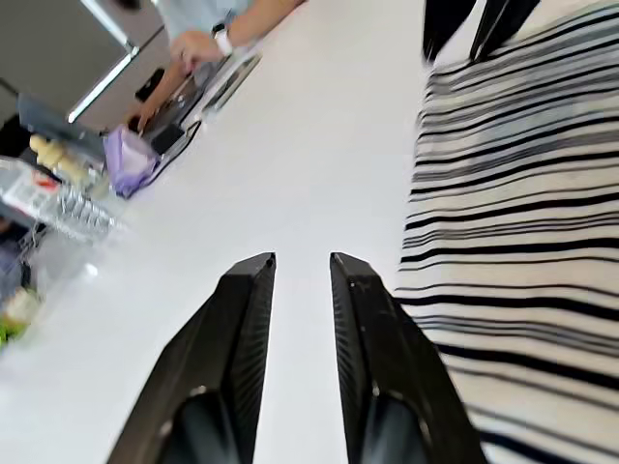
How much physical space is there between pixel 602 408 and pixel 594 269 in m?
0.053

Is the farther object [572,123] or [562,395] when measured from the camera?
[572,123]

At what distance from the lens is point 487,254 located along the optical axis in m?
0.146

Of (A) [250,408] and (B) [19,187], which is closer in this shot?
(A) [250,408]

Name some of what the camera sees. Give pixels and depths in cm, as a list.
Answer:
- purple cloth (131, 156): 60.5 cm

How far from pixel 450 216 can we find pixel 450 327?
2.67 inches

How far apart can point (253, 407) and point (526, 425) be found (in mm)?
99

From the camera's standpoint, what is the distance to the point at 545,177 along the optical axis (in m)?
0.153

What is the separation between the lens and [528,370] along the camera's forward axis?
0.365ft

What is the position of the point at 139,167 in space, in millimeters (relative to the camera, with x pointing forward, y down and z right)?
(604, -166, -355)

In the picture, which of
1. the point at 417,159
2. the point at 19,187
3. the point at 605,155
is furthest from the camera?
the point at 19,187

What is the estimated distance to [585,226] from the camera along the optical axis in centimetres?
12.9

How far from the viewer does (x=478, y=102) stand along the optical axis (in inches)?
8.25

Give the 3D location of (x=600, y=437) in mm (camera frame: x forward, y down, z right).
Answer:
(91, 60, 92)

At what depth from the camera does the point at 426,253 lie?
166 millimetres

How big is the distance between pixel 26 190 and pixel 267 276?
0.599 metres

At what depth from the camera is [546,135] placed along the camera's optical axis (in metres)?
0.166

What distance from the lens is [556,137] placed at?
0.531 ft
